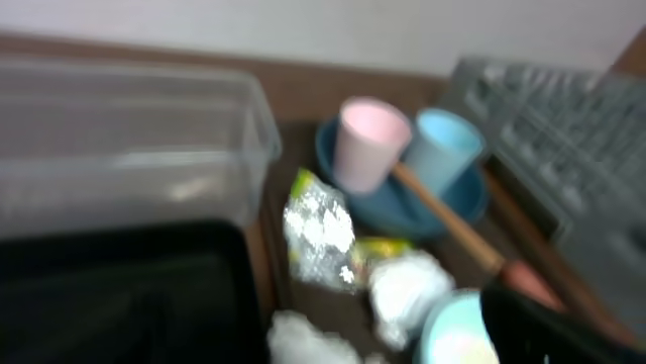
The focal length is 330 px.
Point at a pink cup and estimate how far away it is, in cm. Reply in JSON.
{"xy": [378, 152], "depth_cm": 32.4}
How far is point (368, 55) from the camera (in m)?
0.65
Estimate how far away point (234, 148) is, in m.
0.38
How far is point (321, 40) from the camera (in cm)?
60.5
